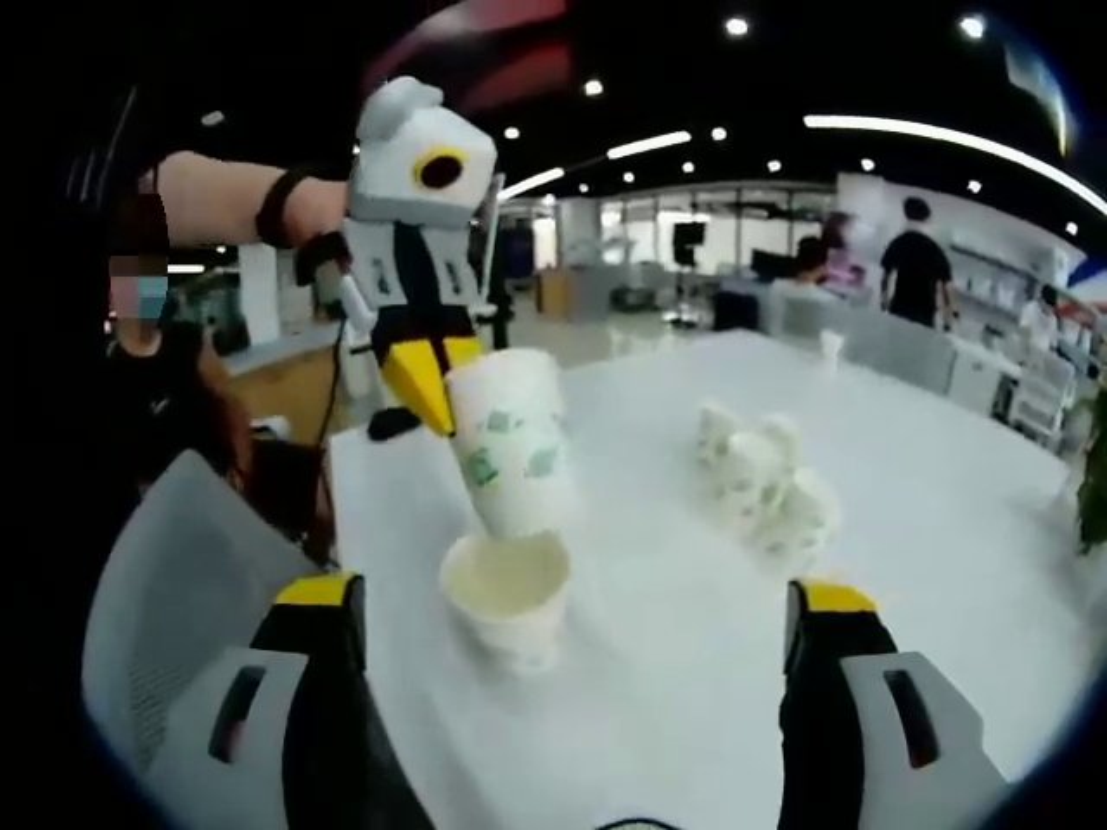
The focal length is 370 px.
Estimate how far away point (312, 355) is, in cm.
147.9
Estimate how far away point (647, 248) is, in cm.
537.1
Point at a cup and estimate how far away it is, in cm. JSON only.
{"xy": [509, 441], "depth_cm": 15.9}
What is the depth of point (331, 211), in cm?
16.0
